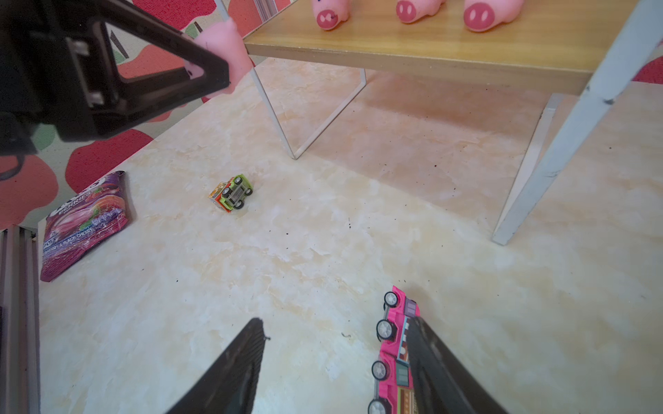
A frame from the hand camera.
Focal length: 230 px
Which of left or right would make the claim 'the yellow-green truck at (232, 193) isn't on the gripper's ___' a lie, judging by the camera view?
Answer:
left
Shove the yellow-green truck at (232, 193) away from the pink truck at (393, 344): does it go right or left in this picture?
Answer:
left
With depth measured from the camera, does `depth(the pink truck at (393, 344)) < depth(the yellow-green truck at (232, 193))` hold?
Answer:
yes
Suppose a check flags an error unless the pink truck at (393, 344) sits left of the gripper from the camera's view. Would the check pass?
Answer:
no
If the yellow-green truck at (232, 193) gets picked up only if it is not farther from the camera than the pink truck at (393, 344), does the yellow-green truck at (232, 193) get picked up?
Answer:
no
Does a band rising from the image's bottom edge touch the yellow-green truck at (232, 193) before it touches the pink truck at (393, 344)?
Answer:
no
